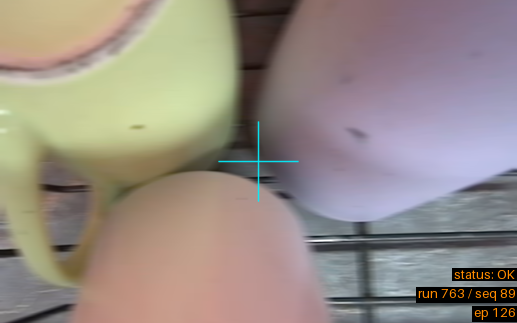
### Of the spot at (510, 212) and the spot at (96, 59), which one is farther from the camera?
The spot at (510, 212)

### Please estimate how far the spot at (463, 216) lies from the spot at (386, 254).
42 mm

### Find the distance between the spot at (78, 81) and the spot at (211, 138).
57 mm

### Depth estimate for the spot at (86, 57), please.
67 mm

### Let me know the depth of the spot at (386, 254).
195 mm

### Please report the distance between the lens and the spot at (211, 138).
122 mm

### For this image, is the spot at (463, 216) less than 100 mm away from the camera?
No

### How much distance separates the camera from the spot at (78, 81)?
69 mm

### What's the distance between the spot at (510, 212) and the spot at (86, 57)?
211 mm

